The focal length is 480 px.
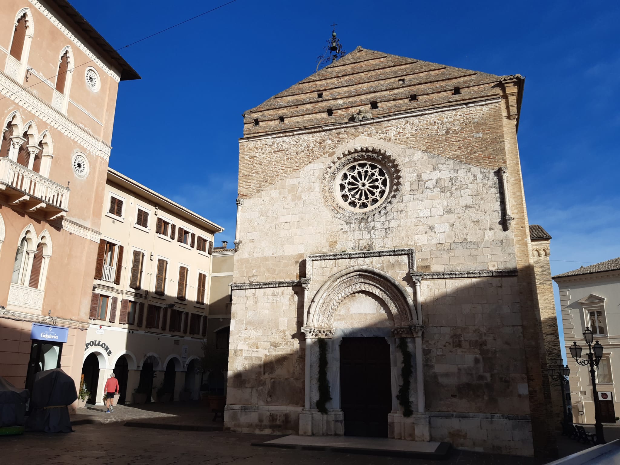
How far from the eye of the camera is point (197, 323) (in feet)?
96.8

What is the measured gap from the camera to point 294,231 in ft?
49.4

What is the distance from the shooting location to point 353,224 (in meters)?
14.5

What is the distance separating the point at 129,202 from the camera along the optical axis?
81.7 feet

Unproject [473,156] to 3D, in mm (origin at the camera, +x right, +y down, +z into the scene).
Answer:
(4671, -2173, 13781)

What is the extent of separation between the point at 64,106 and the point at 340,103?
10082 mm

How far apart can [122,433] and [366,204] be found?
9487 millimetres

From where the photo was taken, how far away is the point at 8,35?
50.1ft

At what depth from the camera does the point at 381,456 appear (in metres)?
10.5

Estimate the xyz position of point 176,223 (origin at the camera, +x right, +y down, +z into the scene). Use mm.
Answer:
(-7929, -512, 28641)

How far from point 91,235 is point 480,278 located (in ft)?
47.2

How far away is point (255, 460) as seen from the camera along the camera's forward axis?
946 centimetres

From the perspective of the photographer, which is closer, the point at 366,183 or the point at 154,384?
the point at 366,183

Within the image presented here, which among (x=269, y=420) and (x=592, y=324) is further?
(x=592, y=324)

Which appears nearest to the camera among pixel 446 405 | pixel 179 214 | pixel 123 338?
pixel 446 405

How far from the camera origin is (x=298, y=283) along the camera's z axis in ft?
47.1

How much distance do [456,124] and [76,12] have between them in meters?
14.3

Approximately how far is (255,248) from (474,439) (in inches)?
320

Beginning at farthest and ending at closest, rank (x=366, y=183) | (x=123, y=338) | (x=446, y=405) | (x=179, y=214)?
(x=179, y=214)
(x=123, y=338)
(x=366, y=183)
(x=446, y=405)

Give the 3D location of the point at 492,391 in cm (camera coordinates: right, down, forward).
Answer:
(451, 395, 1195)

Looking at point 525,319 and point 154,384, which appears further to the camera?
point 154,384

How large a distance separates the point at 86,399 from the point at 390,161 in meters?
16.3

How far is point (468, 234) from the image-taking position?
43.2 feet
